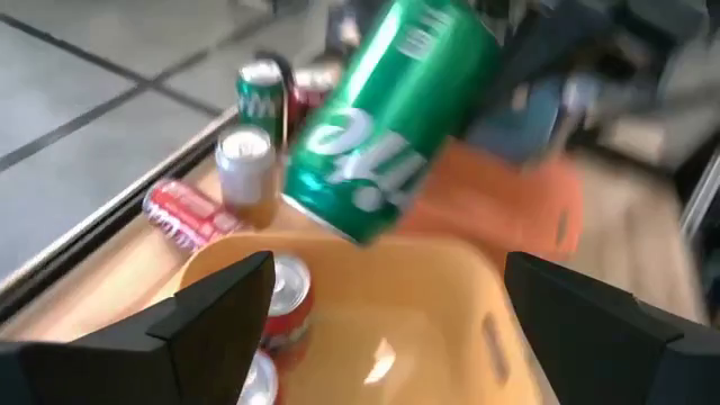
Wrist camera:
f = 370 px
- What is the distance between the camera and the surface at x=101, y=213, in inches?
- 17.1 in
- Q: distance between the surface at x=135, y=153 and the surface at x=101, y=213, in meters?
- 1.455 m
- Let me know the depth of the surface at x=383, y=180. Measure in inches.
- 6.9 in
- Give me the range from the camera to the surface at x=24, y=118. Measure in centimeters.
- 169.3 cm
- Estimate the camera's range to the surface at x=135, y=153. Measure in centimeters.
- 166.6 cm
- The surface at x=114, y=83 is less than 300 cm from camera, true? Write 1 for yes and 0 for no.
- 1
